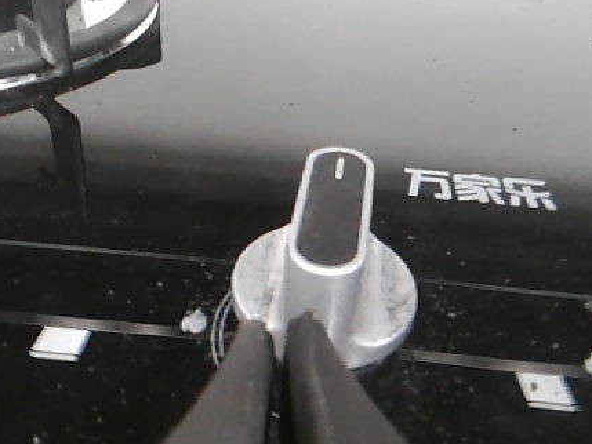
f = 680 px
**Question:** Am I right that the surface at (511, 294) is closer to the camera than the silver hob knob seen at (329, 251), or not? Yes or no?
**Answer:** no

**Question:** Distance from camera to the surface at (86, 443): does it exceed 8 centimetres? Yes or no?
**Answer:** yes

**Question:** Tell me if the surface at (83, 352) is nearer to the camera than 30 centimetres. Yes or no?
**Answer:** yes

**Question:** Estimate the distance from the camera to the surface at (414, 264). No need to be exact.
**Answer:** 19 centimetres

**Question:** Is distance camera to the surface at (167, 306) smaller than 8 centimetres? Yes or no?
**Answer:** no

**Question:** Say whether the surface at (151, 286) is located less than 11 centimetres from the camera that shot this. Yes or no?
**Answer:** no

